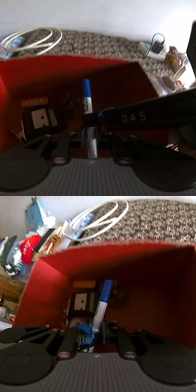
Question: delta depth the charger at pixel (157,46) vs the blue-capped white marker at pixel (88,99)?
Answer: 336 mm

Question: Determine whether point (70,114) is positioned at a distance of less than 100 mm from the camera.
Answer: no

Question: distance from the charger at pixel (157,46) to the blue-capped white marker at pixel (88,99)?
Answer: 534 mm

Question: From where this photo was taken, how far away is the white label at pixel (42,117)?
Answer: 208 mm

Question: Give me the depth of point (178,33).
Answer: 523 mm

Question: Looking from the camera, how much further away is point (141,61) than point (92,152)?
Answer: 375 mm

